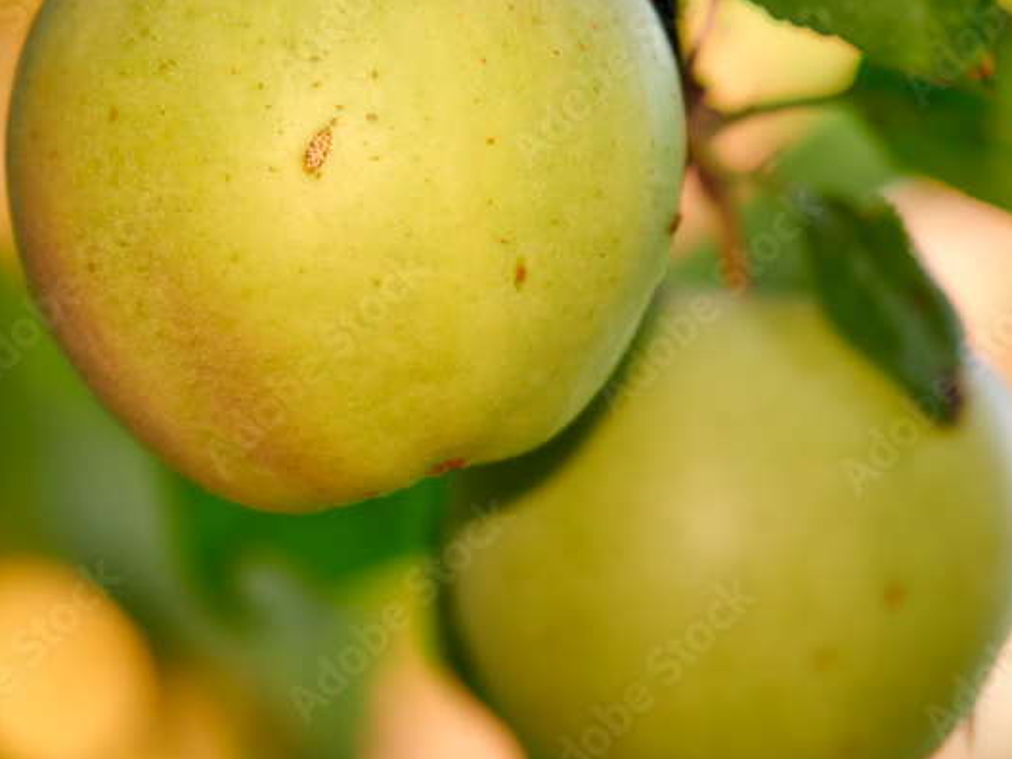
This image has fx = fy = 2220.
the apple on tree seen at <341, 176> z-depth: 0.22 m.
